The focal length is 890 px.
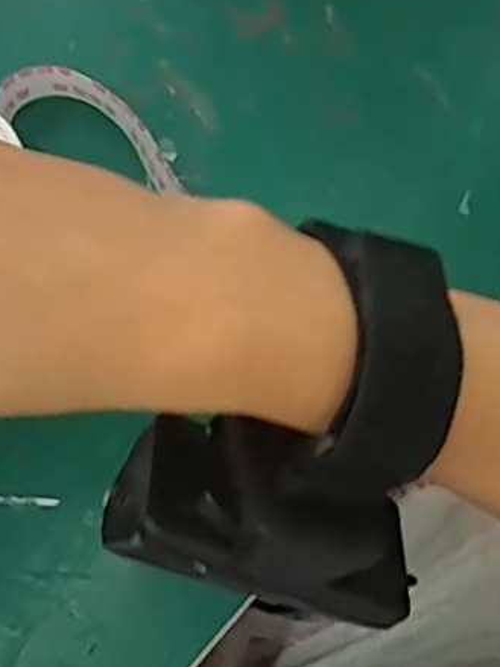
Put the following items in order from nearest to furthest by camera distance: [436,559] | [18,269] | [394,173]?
[18,269], [394,173], [436,559]

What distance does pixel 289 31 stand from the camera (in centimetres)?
31.8

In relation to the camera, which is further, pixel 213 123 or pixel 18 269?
pixel 213 123

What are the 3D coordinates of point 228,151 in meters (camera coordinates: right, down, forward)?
(-0.008, -0.064, 0.307)

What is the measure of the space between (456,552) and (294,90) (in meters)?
0.247

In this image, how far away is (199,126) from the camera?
1.013 ft

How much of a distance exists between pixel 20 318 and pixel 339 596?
98 mm

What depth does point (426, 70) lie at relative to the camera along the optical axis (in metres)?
0.320

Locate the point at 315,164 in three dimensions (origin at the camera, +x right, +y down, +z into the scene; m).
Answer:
(0.022, -0.059, 0.306)

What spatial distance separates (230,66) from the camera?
314 millimetres

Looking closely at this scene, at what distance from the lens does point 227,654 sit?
43.4cm

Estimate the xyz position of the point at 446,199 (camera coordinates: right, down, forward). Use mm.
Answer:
(67, -46, 306)

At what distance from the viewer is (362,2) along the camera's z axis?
1.064 feet

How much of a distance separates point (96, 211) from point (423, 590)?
332 millimetres

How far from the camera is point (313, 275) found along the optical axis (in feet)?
0.572

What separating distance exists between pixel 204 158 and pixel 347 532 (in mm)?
155

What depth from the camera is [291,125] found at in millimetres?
309

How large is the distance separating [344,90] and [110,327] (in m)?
0.184

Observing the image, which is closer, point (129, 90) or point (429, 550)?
point (129, 90)

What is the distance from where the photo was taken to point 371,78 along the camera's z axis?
31.7 centimetres

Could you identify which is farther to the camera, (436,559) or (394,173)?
(436,559)

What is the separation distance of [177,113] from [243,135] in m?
0.025

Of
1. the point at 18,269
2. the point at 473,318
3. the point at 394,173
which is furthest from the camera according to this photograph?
the point at 394,173
